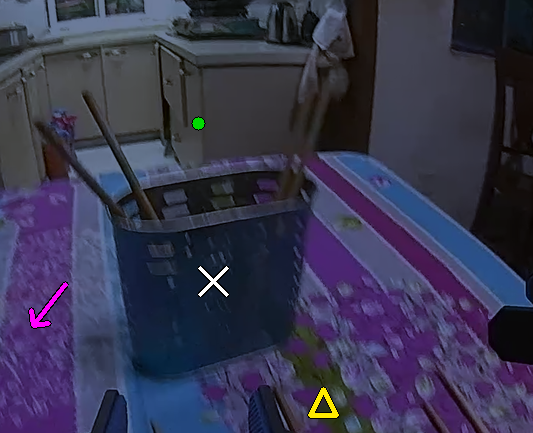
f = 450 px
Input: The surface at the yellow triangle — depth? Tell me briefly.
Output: 33.2 cm or so.
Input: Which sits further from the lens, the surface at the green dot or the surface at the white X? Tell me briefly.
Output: The surface at the green dot sits farther back.
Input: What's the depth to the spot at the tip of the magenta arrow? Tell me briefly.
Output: Depth: 38.2 cm.
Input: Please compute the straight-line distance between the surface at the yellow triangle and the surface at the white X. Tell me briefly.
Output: They're about 13.0 cm apart.
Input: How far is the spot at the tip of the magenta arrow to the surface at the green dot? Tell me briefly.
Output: My estimate is 151.3 cm.
